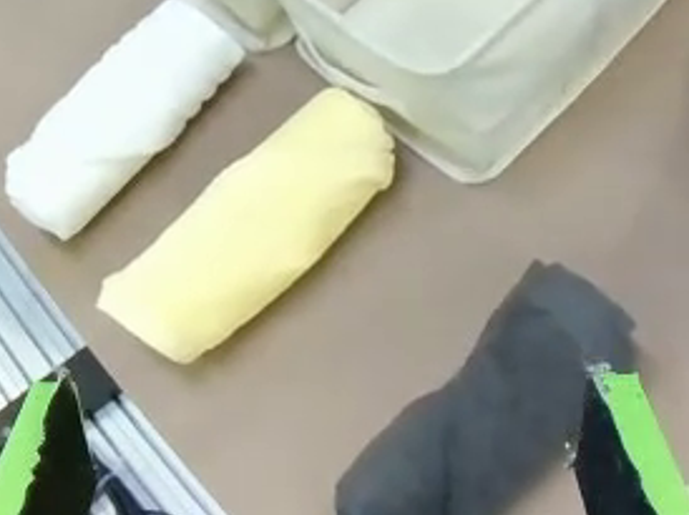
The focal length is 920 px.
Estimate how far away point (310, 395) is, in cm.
60.8
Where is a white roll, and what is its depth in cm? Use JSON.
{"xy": [167, 69], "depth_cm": 71.7}
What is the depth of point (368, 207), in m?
0.672
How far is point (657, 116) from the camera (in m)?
0.638
